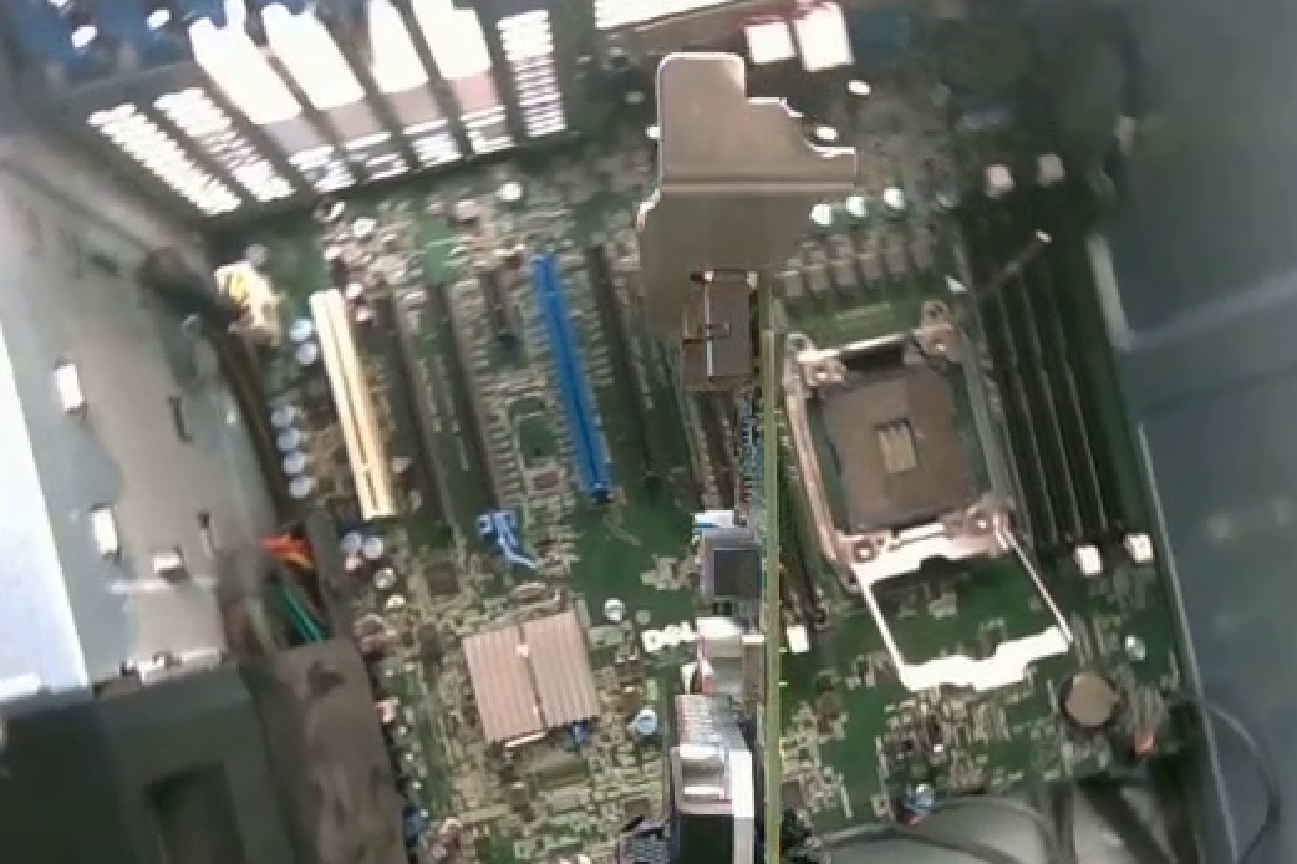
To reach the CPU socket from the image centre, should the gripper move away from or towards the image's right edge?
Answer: towards
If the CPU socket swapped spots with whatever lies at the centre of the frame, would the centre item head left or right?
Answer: right
